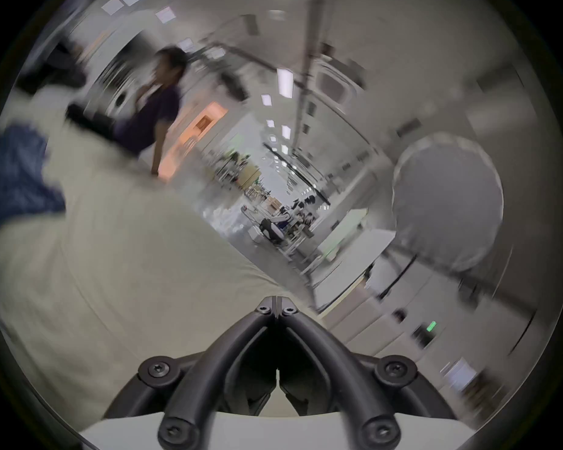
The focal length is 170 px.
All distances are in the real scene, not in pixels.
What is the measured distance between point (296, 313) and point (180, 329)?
15.69 inches

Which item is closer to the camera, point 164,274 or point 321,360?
point 321,360

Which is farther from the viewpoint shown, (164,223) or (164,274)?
(164,223)

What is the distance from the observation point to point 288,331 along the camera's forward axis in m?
0.075

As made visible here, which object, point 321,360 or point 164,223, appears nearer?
point 321,360

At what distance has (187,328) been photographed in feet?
1.116

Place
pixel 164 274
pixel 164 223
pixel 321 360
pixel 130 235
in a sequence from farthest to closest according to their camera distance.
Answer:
1. pixel 164 223
2. pixel 164 274
3. pixel 130 235
4. pixel 321 360

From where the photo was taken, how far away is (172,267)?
427 mm

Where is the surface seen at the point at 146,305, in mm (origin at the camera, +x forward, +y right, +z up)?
(266, -285, -171)

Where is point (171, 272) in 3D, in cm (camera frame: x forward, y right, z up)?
(41.1, -30.8, -13.4)

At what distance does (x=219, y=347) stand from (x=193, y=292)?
491 millimetres

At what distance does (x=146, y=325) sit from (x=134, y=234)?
0.741 ft

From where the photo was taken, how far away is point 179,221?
0.613 metres

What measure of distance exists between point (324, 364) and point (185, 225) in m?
0.724

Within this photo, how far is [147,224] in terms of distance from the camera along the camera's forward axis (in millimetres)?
405

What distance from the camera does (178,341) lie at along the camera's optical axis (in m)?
0.287

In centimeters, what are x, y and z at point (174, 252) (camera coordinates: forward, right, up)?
(47.2, -33.5, -8.8)

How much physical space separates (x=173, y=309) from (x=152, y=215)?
12.12 inches

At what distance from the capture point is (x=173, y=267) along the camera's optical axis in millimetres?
430

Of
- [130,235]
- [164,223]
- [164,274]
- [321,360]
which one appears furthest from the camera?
[164,223]

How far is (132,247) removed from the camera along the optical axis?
307 millimetres

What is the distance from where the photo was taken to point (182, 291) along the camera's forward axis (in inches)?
16.24

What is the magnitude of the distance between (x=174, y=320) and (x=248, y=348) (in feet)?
1.284
